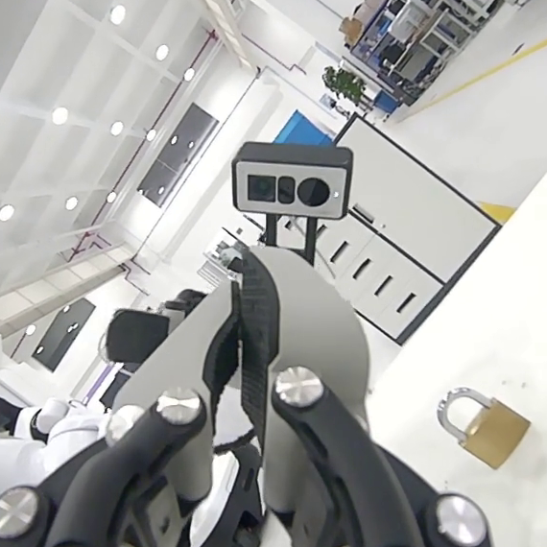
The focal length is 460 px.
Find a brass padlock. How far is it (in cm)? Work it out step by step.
Pixel: (491, 438)
Endpoints: (462, 447), (495, 399)
Apparent span = √((495 - 462)² + (447 - 399)²) = 58 px
Actual span ≈ 4.4 cm
Distance = focal length × actual span / apparent span = 460 × 4.4 / 58 = 34.9 cm
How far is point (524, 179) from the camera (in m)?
2.54
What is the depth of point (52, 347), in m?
6.92
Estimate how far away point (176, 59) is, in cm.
700.1
